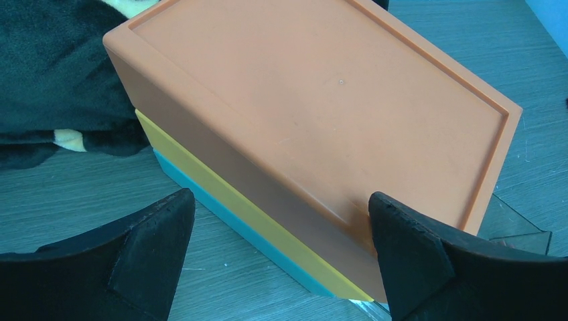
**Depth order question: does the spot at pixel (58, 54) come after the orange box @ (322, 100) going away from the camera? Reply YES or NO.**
YES.

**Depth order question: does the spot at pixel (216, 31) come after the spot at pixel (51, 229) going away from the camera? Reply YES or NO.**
NO.

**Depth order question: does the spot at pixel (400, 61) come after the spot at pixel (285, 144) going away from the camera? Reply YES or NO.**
YES.

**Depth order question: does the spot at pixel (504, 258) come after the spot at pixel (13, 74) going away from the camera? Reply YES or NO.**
NO.

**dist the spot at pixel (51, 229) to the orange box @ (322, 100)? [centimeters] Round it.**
About 32 cm.

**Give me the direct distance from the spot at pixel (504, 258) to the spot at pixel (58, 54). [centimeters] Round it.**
About 30 cm.

